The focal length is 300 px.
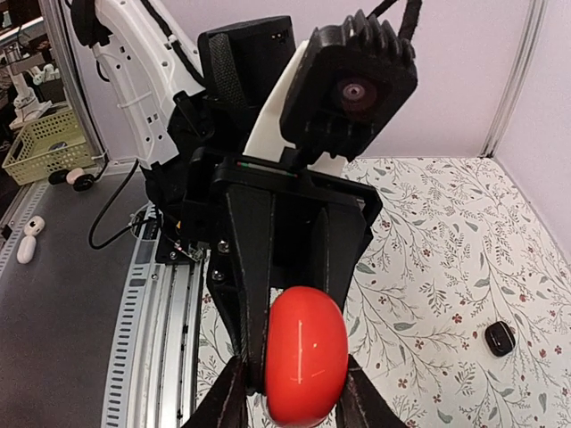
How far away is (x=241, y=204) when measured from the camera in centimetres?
11.8

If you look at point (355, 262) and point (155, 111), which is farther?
point (155, 111)

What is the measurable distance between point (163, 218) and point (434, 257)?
1.549 ft

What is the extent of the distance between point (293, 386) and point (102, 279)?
0.48 meters

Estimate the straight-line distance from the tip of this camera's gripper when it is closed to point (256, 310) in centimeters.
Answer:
2.3

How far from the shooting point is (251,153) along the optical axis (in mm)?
147

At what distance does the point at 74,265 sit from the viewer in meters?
0.46

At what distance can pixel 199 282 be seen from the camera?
17.63 inches

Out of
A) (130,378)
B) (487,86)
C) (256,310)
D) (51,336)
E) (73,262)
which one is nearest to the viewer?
(256,310)

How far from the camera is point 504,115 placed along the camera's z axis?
625mm

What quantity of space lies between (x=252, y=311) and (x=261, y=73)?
137 millimetres

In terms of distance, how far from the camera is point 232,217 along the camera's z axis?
115 mm

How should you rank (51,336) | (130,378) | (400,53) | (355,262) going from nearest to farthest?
(400,53) < (355,262) < (130,378) < (51,336)

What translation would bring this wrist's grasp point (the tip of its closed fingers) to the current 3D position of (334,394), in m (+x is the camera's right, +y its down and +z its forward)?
(0.013, 0.001, -0.016)

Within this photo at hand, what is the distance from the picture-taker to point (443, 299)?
417 mm

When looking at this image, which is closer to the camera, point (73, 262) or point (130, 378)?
point (130, 378)

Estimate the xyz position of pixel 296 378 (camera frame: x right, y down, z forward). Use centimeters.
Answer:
(0.3, 4.7, 7.7)

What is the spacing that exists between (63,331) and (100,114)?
46.4cm

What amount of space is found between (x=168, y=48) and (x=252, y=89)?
5.47 inches

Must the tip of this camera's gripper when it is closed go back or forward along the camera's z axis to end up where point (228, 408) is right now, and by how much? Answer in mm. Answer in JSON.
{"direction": "back", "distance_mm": 27}

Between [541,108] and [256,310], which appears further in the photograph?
[541,108]

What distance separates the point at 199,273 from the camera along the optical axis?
0.46 meters

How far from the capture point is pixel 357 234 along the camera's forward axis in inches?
5.11

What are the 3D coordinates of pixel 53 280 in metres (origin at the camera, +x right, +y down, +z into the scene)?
(-0.422, 0.124, 0.432)

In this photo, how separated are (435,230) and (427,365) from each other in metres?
0.25

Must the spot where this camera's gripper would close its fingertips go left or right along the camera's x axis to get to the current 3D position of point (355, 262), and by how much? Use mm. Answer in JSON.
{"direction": "right", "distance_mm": 28}

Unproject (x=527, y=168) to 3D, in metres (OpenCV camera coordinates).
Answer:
(0.589, -0.106, 0.579)
